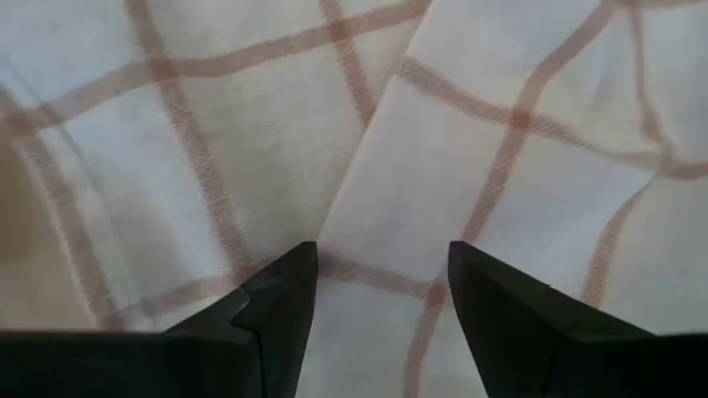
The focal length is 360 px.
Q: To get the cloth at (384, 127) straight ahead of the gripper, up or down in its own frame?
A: Shift up.
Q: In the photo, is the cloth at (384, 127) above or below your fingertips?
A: The cloth at (384, 127) appears above the fingertips in the photo.
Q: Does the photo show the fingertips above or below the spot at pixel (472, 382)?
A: The fingertips appear above the spot at pixel (472, 382) in the photo.
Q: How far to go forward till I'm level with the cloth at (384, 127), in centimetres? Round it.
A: I'd say 2 cm.
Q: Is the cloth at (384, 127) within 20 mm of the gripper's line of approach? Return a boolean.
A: false
